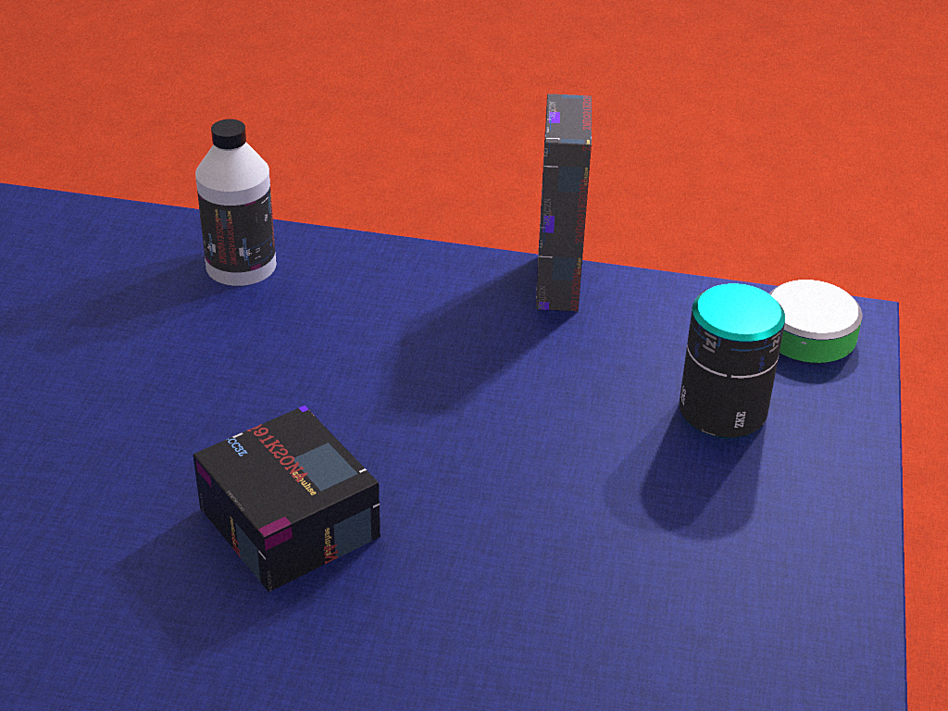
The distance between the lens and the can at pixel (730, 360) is 121 centimetres.
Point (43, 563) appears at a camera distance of 114 centimetres.
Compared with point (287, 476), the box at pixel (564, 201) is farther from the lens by 18 centimetres.
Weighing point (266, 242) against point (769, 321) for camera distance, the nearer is point (769, 321).
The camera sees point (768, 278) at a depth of 276 centimetres.
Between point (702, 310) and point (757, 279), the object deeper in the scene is point (757, 279).
